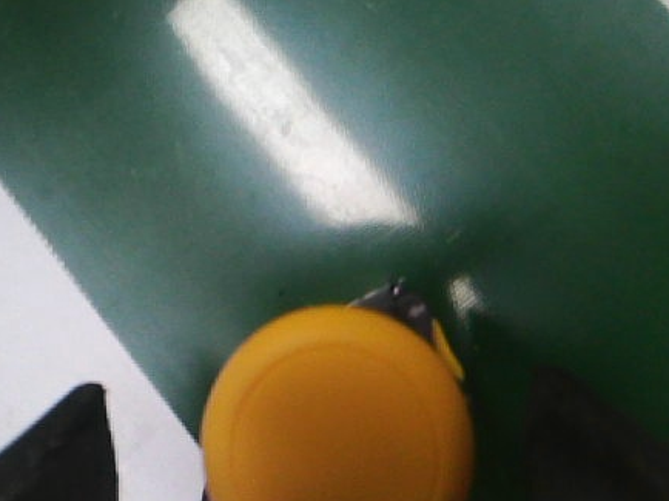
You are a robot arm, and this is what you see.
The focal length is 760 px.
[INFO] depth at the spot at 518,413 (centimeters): 18
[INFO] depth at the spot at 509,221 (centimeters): 18
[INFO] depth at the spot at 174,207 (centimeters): 18
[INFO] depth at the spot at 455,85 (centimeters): 18
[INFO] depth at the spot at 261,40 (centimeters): 18
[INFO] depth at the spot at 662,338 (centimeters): 17
